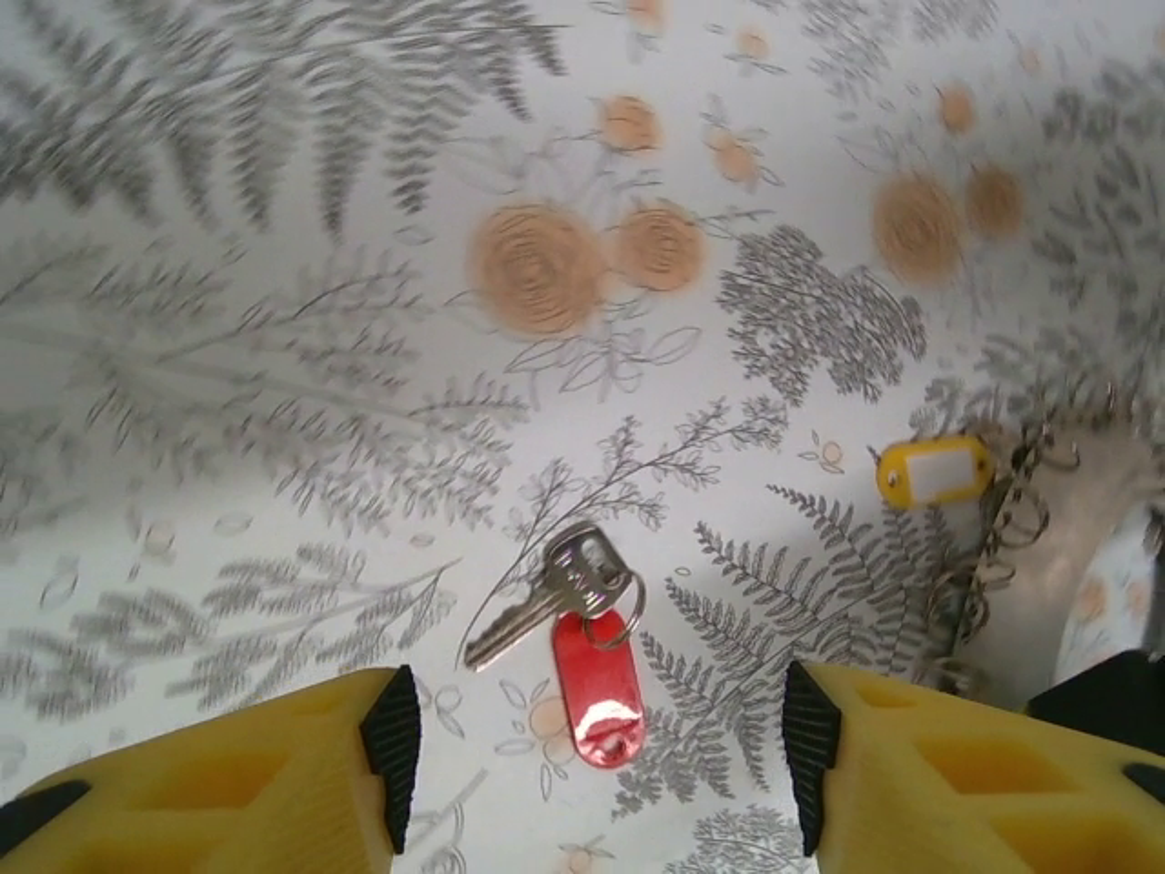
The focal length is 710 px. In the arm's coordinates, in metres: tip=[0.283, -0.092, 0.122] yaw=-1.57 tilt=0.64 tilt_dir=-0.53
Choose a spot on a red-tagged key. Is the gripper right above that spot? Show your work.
Red-tagged key: at (576, 630)
Where the gripper would land: (460, 598)
Gap right in the image ≈ 0.033 m
Gap up in the image ≈ -0.010 m
Image right, in the arm's axes = (cos(yaw), sin(yaw)) = (cos(-1.57), sin(-1.57)) = (0.001, -1.000)
Image up, in the arm's axes = (-sin(yaw), cos(yaw)) = (1.000, 0.001)
Move = gap right · image right + gap up · image up = 0.033 · (0.001, -1.000) + (-0.010) · (1.000, 0.001) = (-0.010, -0.033) m
Target = tip + move = (0.283, -0.092) + (-0.010, -0.033) = (0.273, -0.125) m
Distance to move = √((-0.010)² + (-0.033)²) = 0.034 m
Lined up (within 0.02 m)? 0.034 ≥ 0.02, so no
